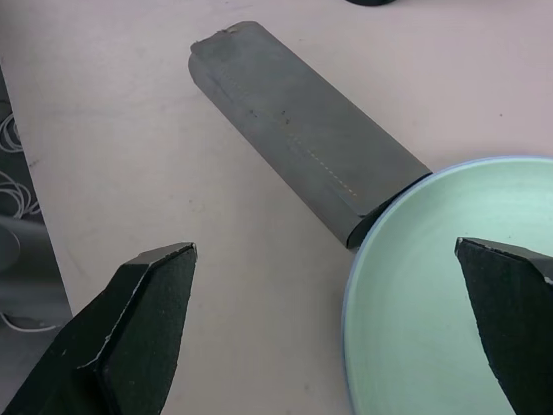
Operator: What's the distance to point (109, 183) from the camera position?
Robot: The distance from the camera to point (109, 183) is 19.7 centimeters.
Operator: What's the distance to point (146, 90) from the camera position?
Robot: The distance from the camera to point (146, 90) is 22.8 centimeters.
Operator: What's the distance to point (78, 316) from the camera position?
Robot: The distance from the camera to point (78, 316) is 6.4 centimeters.
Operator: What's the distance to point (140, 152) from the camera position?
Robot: The distance from the camera to point (140, 152) is 20.7 centimeters.
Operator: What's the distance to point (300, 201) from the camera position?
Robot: The distance from the camera to point (300, 201) is 19.2 centimeters.
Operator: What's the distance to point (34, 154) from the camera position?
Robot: The distance from the camera to point (34, 154) is 20.4 centimeters.
